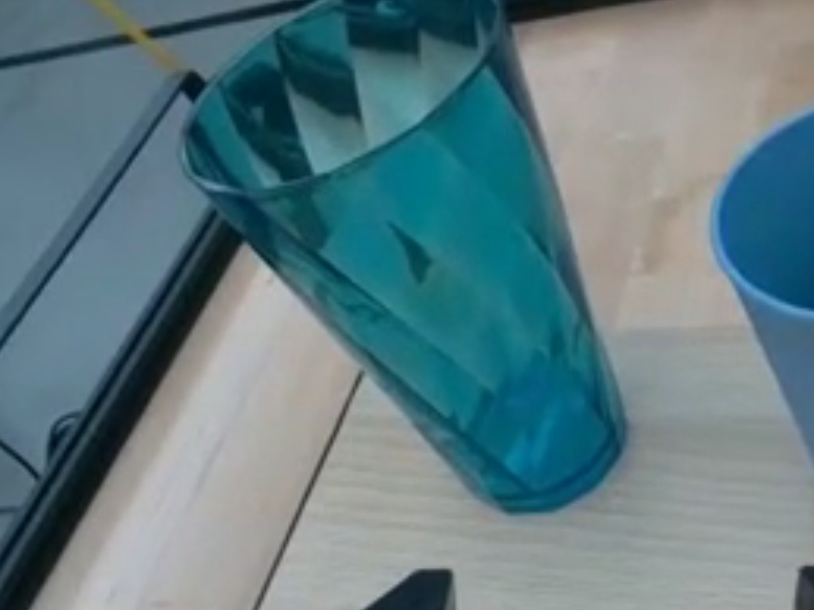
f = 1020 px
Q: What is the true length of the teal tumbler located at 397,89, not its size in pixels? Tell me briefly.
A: 5.8 inches or so.
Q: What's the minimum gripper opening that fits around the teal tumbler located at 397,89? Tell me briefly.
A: Best guess: 2.9 inches.
